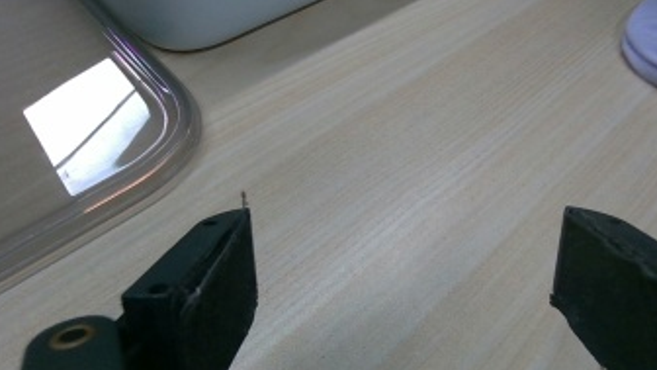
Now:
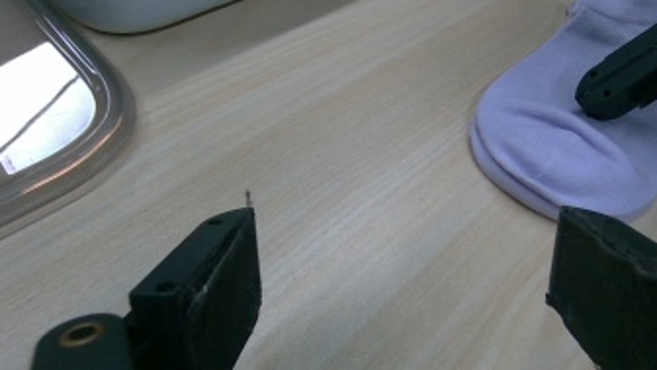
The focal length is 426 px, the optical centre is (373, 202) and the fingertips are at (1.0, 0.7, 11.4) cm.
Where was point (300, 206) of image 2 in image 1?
[356, 207]
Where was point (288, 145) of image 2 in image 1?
[342, 149]
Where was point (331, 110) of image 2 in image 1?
[381, 115]
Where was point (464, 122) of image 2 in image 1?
[512, 122]
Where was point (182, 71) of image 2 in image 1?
[242, 83]
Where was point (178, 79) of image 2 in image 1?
[239, 90]
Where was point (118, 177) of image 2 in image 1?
[188, 183]
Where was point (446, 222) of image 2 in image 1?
[498, 220]
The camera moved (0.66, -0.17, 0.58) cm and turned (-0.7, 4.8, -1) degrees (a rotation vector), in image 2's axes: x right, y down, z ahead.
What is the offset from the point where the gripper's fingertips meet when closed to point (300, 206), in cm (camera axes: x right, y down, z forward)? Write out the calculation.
Match in image 1: (356, 207)
Lens distortion: small
With the camera's turn undone = (356, 207) rotated by (0.7, -4.8, 1) degrees = (320, 201)
Shift in x = 320 - 300 = 20 px
Pixels from centre = 320 - 373 = -53 px
Depth = (focal length × move right - pixels from centre × move ahead) / shift = (426 × 0.66 - (-53) × 0.58) / 20 = (281.16 - (-30.74)) / 20 = 311.9 / 20 = 15.6 cm
Right of the camera = (x - centre x) × depth / focal length = (300 - 373) × 15.6 / 426 = -2.7 cm
Down from the camera = (y - centre y) × depth / focal length = (206 - 202) × 15.6 / 426 = 0.1 cm
From the fingertips = (right, down, depth) - fingertips = (-2.7, 0.1, 15.6) - (1.0, 0.7, 11.4) = (-3.7, -0.6, 4.2) cm
If I closed now, would that point be between the fingertips? no
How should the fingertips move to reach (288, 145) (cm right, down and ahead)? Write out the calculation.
Match in image 1: (342, 149)
Lens distortion: small
With the camera's turn undone = (342, 149) rotated by (0.7, -4.8, 1) degrees = (307, 142)
Shift in x = 307 - 288 = 19 px
Pixels from centre = 307 - 373 = -66 px
Depth = (focal length × move right - pixels from centre × move ahead) / shift = (426 × 0.66 - (-66) × 0.58) / 19 = (281.16 - (-38.28)) / 19 = 319.44 / 19 = 16.8 cm
Right of the camera = (x - centre x) × depth / focal length = (288 - 373) × 16.8 / 426 = -3.4 cm
Down from the camera = (y - centre y) × depth / focal length = (145 - 202) × 16.8 / 426 = -2.2 cm
From the fingertips = (right, down, depth) - fingertips = (-3.4, -2.2, 16.8) - (1.0, 0.7, 11.4) = (-4.4, -2.9, 5.4) cm
If I closed now, would that point be between the fingertips? no
